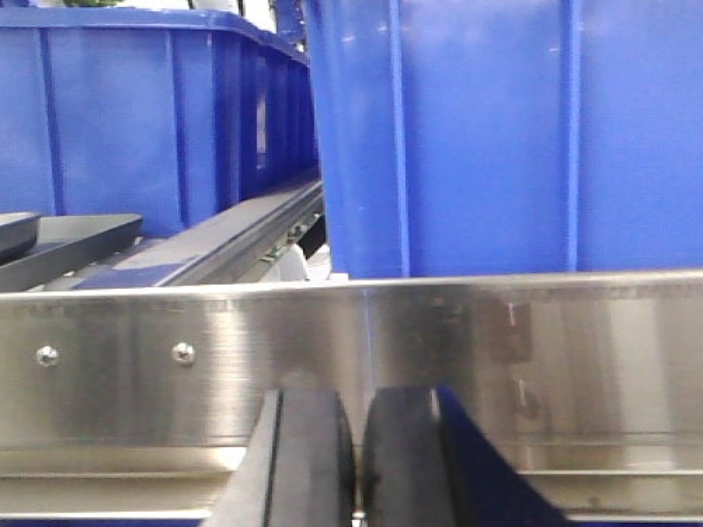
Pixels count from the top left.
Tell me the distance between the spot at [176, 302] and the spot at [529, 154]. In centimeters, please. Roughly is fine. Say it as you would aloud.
fifteen centimetres
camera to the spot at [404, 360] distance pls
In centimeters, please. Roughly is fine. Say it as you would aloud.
twenty-six centimetres
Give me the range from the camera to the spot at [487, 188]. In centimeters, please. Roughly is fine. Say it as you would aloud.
twenty-eight centimetres
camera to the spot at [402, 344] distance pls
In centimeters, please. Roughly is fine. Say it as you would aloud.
twenty-six centimetres
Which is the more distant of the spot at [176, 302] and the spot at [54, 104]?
the spot at [54, 104]
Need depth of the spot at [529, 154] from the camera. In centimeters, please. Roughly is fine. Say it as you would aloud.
twenty-seven centimetres
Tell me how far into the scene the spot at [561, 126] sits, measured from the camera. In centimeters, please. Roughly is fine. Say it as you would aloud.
twenty-seven centimetres
